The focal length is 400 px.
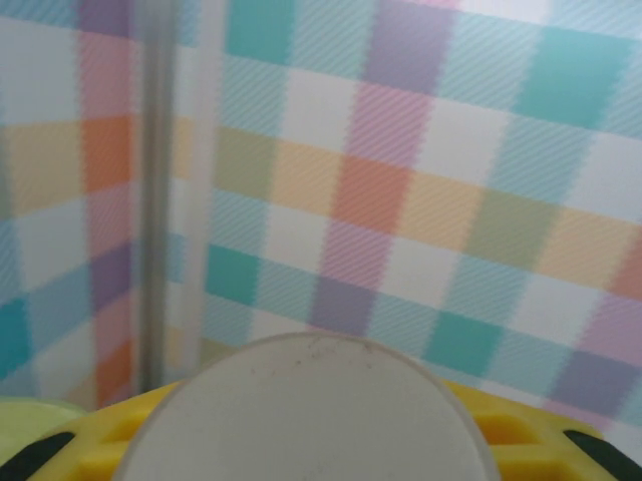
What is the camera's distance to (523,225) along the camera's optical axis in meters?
0.472

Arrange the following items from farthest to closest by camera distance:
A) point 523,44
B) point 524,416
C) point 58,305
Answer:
point 58,305 > point 523,44 > point 524,416

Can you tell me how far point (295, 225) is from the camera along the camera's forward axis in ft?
1.796

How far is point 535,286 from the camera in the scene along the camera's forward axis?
493 millimetres

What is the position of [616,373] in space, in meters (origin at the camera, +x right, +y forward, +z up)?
(0.391, 0.506, -0.171)

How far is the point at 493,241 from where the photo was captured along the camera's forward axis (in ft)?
1.597

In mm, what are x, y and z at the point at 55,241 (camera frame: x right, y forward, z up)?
(-287, 432, 1)

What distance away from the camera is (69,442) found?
0.200 feet

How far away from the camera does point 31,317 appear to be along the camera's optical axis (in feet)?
1.404

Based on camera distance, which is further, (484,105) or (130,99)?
(130,99)

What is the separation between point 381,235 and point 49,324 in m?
0.418

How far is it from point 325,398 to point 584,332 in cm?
56.5

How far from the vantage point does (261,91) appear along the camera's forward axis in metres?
0.495

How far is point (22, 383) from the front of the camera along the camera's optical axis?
440 millimetres

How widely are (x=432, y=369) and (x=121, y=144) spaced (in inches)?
20.58

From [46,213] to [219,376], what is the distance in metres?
0.444

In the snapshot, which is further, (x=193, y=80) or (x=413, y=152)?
(x=193, y=80)

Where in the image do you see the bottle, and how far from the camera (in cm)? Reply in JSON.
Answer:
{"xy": [321, 401], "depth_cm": 5.8}
